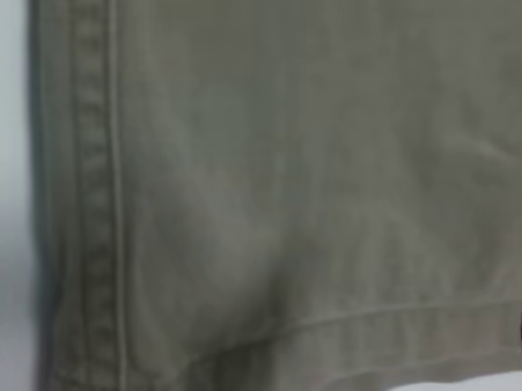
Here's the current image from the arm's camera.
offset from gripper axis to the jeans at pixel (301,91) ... 0.014 meters right, 0.016 meters up
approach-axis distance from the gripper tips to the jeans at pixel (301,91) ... 0.051 meters
